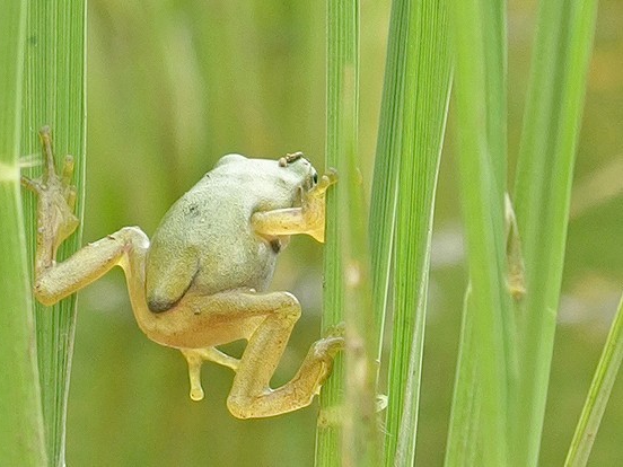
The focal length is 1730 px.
Query: Kindly provide the distance between the tree frog @ column 203, row 271 and the point at column 488, row 310. (in cm) Use a full sentence.
Result: Measured in 3D, the distance from the tree frog @ column 203, row 271 to the point at column 488, row 310 is 8 cm.
Query: Give me the direct distance from the point at column 192, row 221 to the point at column 523, row 219. (in cm) Use a full sentence.
Result: Taking depth into account, the point at column 192, row 221 and the point at column 523, row 219 are 8 cm apart.
Query: Figure out whether the point at column 523, row 219 or the point at column 192, row 221 is nearer the camera. Use a full sentence.
Result: Of the point at column 192, row 221 and the point at column 523, row 219, the shallower in depth is the point at column 523, row 219.
Query: Give me the range from the camera to the tree frog. (in cm) Use a full sentence.
Result: The camera is separated from the tree frog by 27 cm.
